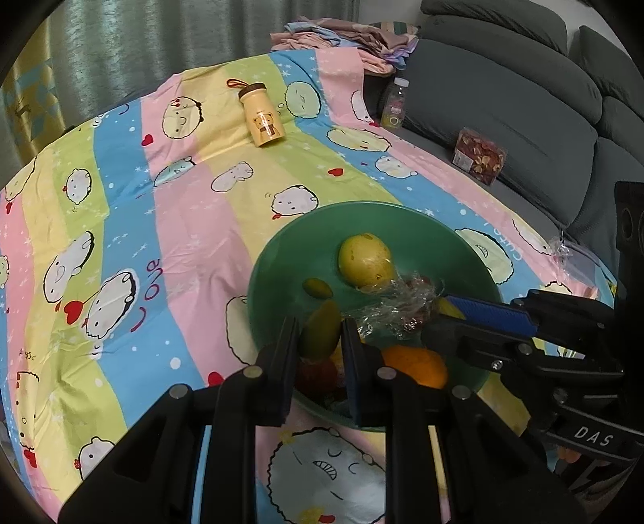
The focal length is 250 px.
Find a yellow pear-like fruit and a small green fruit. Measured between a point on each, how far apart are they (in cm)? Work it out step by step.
Yellow pear-like fruit: pixel (364, 260), depth ≈ 22.6 cm
Small green fruit: pixel (317, 287), depth ≈ 24.5 cm
Offset across the image ≈ 5.2 cm
Depth offset = 24.5 - 22.6 = 1.9 cm
Total distance = √(offset across the image² + depth offset²) = √(5.2² + 1.9²) = 5.5 cm
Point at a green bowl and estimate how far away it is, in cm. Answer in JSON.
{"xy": [278, 258], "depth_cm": 20.8}
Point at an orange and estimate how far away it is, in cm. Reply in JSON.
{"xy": [417, 365], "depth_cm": 15.2}
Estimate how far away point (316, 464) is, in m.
0.136
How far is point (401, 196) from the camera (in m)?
0.374
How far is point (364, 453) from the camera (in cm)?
13.8
